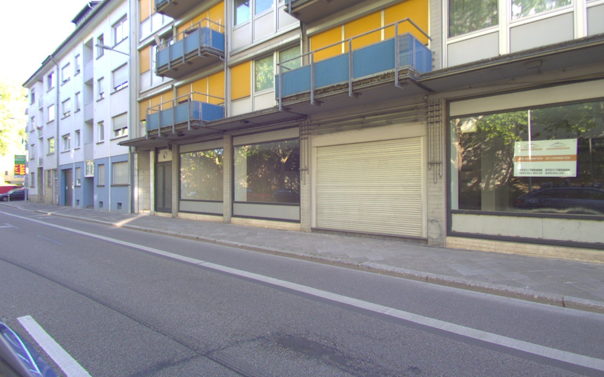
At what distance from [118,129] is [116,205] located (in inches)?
178

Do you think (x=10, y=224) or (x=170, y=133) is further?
(x=10, y=224)

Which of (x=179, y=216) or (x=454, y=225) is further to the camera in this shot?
(x=179, y=216)

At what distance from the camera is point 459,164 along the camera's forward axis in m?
8.20

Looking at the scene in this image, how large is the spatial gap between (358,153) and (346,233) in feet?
7.20

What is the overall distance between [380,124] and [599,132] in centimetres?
686

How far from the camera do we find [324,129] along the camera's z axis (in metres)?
10.2

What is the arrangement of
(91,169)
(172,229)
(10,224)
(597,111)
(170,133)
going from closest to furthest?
(597,111), (172,229), (170,133), (10,224), (91,169)

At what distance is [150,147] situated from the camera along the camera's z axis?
17254 millimetres

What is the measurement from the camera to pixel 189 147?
49.4 ft

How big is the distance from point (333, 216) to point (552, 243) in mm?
5158

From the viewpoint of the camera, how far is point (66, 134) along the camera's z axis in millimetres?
26936

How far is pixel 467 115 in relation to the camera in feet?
25.0

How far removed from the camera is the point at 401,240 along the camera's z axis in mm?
8582

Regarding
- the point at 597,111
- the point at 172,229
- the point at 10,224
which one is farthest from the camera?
the point at 10,224

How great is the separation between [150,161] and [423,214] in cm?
1404

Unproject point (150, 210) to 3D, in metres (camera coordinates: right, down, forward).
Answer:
(-7.73, 1.10, 17.16)

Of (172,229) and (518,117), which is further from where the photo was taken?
(172,229)

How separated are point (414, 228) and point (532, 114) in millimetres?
3517

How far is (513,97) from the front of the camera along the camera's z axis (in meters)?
7.07

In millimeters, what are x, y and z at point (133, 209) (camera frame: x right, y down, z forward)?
(-9379, 1132, 18598)

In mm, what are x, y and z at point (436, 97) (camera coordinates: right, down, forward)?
(3148, -2077, 7975)

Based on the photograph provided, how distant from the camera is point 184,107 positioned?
12521 mm
